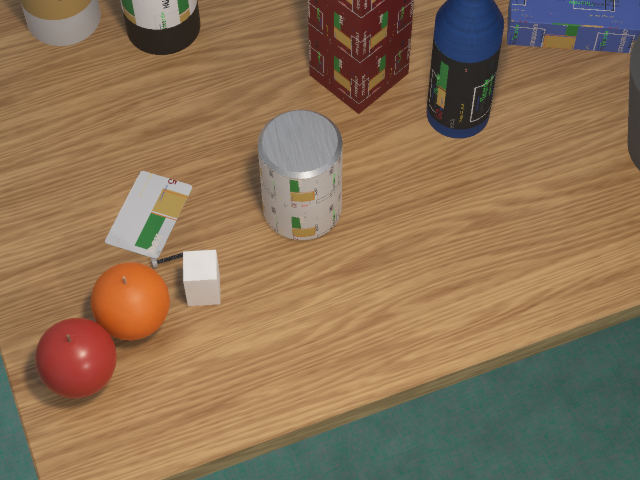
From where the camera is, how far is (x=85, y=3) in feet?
4.43

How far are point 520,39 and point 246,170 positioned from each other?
311 mm

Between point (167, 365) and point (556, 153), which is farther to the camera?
point (556, 153)

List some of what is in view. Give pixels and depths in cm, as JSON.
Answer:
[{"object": "block", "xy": [201, 277], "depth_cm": 118.4}]

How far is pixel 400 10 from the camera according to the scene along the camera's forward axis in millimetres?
1256

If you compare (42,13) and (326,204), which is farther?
(42,13)

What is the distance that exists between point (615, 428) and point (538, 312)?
87.6cm

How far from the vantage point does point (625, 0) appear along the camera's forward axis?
4.450 feet

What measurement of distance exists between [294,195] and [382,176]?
5.32 inches

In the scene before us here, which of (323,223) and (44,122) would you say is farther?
(44,122)

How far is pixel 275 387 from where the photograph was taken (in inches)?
46.47

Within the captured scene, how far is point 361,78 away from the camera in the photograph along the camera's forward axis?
128.6 cm

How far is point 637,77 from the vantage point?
1.20 meters

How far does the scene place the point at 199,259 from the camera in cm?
119.4

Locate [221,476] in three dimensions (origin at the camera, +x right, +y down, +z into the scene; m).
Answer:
(-0.145, 0.348, 1.995)

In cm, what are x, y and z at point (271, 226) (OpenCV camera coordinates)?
(-4.5, -1.3, 125.8)

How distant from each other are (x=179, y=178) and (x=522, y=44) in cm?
37.4

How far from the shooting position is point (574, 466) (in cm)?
199.9
